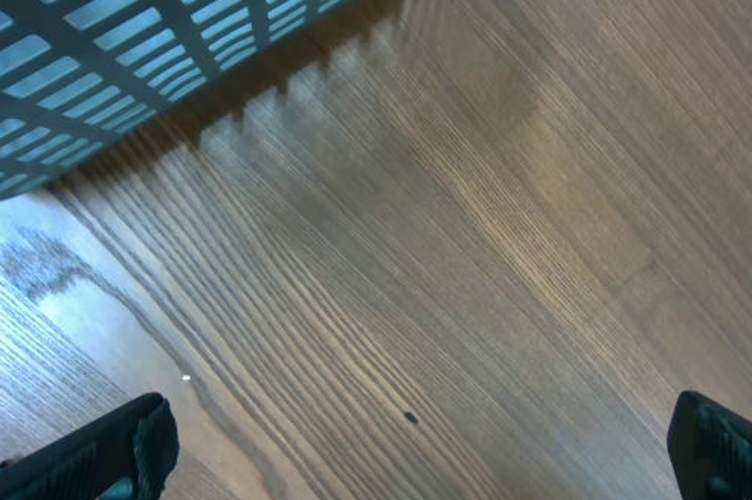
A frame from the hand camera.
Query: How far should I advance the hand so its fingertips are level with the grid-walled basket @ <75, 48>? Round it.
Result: 0.12 m
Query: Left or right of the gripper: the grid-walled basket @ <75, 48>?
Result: left
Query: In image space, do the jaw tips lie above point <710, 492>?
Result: yes
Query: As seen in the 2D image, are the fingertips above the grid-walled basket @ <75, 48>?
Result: no
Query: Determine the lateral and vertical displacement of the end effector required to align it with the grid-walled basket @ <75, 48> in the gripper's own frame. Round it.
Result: left by 0.13 m, then up by 0.06 m
